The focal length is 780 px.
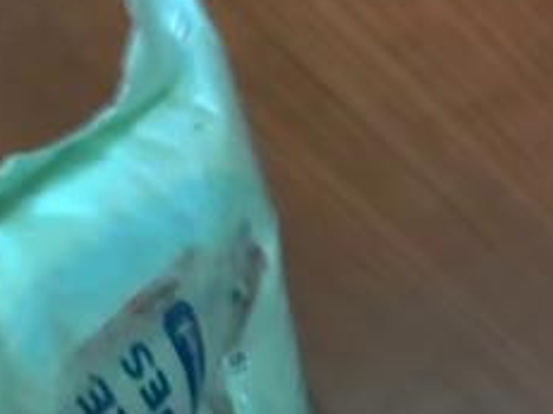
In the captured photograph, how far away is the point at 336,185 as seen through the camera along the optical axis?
5.07 inches

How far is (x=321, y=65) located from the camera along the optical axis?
0.411 feet

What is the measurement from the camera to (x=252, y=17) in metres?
0.121

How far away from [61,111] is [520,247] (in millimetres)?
79

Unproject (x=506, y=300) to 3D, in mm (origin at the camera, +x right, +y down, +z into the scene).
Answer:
(37, 16, 141)

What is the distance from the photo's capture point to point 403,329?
0.136 metres

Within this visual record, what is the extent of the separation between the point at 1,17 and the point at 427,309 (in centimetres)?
8.3

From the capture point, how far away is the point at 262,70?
12.2 centimetres

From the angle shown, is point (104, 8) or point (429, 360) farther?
point (429, 360)

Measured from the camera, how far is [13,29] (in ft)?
0.360

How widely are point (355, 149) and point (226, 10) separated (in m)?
0.030

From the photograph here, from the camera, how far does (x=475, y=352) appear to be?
5.55 inches

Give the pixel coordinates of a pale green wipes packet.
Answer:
(49, 405)

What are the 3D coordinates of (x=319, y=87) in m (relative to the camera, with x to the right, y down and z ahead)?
(0.006, -0.018, 0.125)

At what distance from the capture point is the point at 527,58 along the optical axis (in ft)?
0.444

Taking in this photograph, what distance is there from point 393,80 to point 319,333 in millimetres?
42
